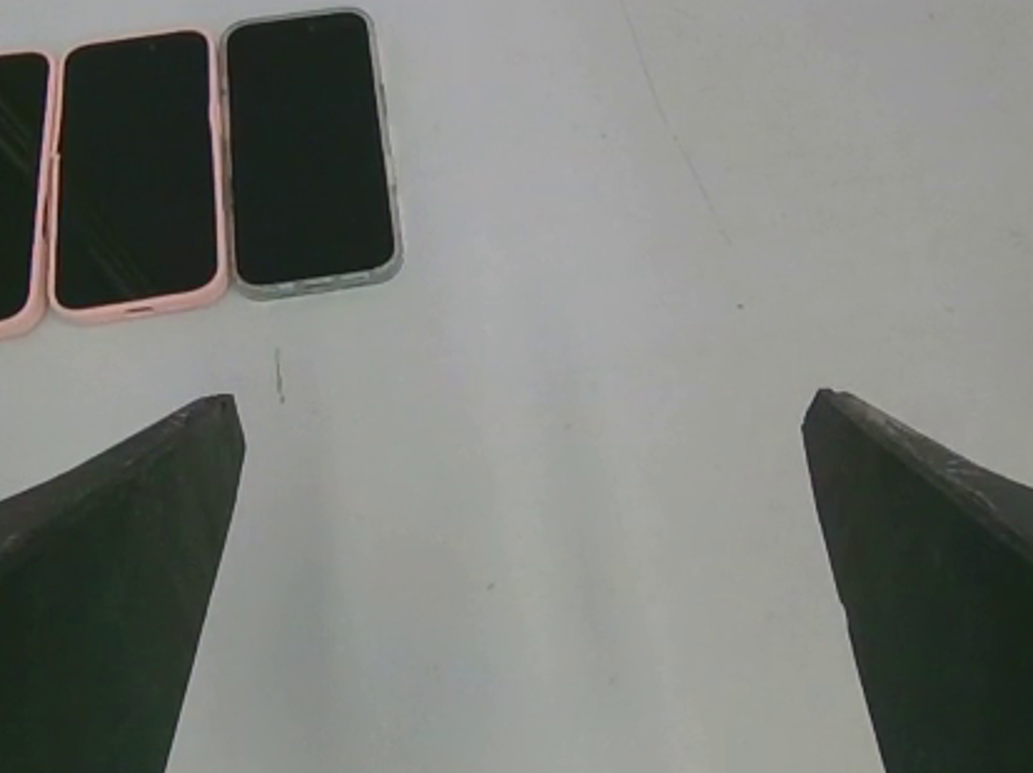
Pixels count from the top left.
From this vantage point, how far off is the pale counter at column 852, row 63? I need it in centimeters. 49.0 centimeters.
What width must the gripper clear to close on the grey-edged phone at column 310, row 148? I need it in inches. 2.8 inches.
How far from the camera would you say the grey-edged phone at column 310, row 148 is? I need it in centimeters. 45.2 centimeters.
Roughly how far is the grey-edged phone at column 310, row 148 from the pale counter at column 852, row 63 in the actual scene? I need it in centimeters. 27.1 centimeters.
